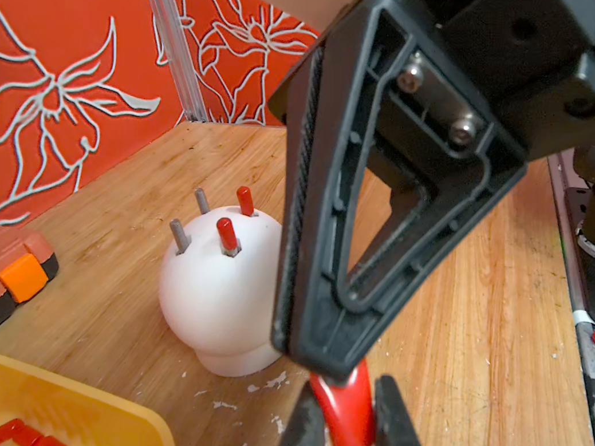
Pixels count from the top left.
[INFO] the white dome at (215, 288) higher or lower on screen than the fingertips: higher
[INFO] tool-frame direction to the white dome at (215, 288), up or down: down
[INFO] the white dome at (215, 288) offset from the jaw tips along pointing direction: 15 cm
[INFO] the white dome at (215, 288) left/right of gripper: left
